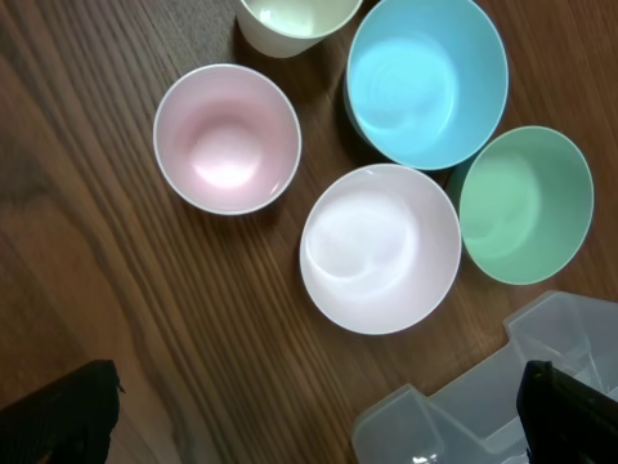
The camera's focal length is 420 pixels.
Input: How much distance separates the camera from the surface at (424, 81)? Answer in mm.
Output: Looks like 322 mm.
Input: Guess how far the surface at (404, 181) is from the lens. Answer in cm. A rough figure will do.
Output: The depth is 29 cm.
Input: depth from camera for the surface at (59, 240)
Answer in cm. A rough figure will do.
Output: Depth: 29 cm.
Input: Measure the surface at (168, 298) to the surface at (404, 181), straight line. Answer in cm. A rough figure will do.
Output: 19 cm or so.
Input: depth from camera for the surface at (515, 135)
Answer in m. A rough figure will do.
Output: 0.31 m.
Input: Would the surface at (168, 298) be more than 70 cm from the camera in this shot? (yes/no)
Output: no
